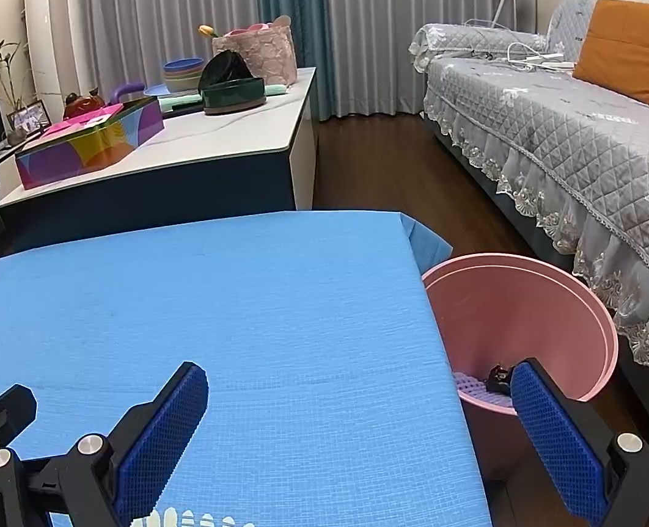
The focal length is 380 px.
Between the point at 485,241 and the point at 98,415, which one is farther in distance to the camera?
the point at 485,241

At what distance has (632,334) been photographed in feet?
1.391

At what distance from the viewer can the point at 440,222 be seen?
1085 mm

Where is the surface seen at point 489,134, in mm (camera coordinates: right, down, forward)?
(466, -373, 958)

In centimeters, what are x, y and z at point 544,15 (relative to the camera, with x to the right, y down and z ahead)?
(128.9, -151.6, 160.7)

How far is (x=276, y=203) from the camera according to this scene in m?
0.516

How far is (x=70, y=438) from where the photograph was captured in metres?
0.246

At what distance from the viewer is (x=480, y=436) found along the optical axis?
1.008ft

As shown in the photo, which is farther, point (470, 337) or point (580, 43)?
point (580, 43)

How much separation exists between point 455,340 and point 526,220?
19.40 inches

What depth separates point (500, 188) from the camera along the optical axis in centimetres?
85.7

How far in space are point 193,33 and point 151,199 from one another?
1958mm

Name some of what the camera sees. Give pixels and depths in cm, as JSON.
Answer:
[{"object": "pink trash bin", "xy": [527, 314], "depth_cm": 45.8}, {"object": "blue cloth", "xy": [212, 327], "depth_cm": 35.2}]

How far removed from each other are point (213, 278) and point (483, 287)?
34.1 centimetres

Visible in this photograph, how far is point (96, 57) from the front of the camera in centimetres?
184.1

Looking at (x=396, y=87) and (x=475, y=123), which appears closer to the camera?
(x=475, y=123)

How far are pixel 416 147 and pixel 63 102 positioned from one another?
6.342 ft

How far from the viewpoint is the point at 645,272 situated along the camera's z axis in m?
0.400
